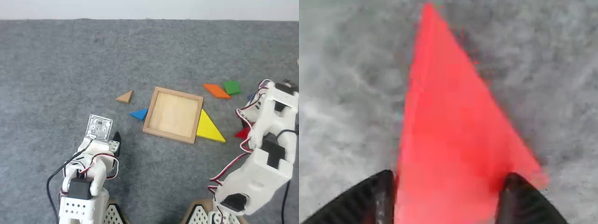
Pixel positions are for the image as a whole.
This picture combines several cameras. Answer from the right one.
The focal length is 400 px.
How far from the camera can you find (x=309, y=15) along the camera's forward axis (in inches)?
4.30

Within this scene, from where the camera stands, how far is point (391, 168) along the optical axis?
5.23 inches

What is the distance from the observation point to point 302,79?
0.387 ft

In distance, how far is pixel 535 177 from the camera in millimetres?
136

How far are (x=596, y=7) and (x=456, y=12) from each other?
0.04 metres

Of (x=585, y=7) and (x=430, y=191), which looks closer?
(x=585, y=7)

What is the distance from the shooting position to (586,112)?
126 mm

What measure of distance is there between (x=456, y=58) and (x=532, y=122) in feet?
0.11

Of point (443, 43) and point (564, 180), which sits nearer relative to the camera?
point (443, 43)

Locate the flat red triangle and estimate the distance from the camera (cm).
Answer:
(450, 138), 12.5 cm

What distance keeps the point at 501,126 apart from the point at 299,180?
2.81 inches

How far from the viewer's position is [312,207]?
0.14 meters

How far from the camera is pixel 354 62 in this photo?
0.12 meters

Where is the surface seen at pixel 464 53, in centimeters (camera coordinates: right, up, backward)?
(0.5, 1.7, -11.5)

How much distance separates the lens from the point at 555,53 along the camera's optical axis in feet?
0.38

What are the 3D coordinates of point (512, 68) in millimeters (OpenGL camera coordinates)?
(19, 13, -118)

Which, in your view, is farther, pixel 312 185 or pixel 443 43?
pixel 312 185
